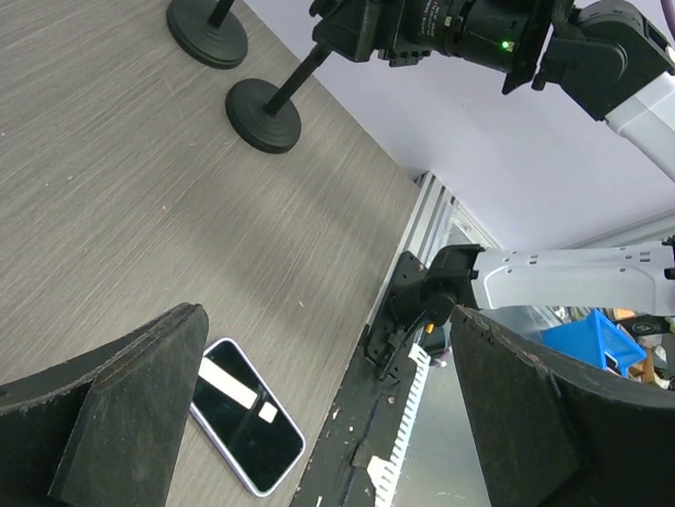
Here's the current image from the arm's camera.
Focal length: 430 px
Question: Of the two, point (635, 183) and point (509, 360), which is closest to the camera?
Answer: Point (509, 360) is closer.

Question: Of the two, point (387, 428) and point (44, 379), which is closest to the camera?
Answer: Point (44, 379) is closer.

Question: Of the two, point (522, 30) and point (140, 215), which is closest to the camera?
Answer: Point (522, 30) is closer.

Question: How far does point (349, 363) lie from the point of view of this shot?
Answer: Somewhere near 21.5 inches.

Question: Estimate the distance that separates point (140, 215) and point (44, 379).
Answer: roughly 15.9 inches

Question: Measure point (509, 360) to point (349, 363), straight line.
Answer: Looks like 18.2 inches.

